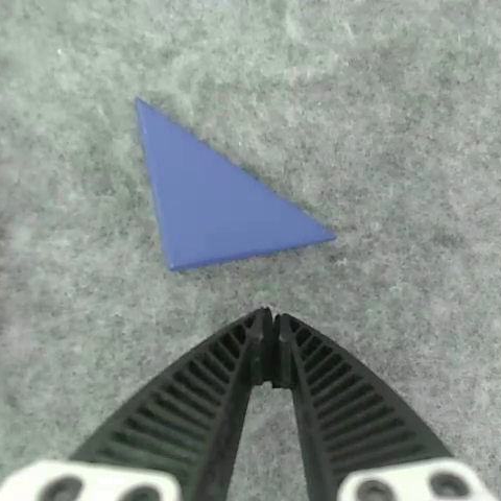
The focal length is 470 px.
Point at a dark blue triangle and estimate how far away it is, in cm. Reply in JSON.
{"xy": [209, 204], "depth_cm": 12.8}
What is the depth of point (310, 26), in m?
0.146
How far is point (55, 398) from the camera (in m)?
0.127
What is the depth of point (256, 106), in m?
0.142
